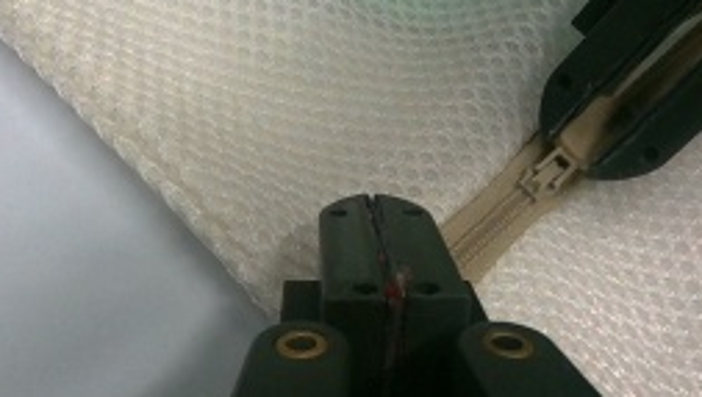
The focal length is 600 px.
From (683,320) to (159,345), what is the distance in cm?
9.4

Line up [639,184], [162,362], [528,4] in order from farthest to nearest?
[528,4] → [639,184] → [162,362]

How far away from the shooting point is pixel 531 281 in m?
0.108

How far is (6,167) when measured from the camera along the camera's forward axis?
115 mm

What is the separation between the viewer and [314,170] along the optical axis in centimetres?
11.3

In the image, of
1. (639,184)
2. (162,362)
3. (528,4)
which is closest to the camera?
(162,362)

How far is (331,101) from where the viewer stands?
0.431ft

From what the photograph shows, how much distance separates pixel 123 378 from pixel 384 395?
4.9cm

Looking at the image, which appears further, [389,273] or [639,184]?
[639,184]

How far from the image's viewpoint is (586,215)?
120mm

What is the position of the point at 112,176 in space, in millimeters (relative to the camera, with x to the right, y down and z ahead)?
(-48, -4, 119)

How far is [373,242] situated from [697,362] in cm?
6.4

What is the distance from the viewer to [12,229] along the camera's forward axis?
0.357 ft

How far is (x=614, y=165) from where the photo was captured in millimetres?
116

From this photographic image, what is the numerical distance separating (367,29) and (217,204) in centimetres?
6.1

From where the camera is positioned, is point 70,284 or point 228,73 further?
point 228,73

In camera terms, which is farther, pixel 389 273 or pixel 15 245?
pixel 15 245

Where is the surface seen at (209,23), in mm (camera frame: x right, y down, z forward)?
(-33, -40, 139)

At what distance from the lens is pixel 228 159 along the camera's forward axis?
11.1 cm

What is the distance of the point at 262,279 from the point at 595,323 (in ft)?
0.193

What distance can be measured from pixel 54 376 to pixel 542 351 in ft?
0.258

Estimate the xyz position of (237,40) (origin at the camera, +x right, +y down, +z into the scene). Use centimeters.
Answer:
(-2.6, -3.6, 13.9)

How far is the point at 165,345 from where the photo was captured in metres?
0.104
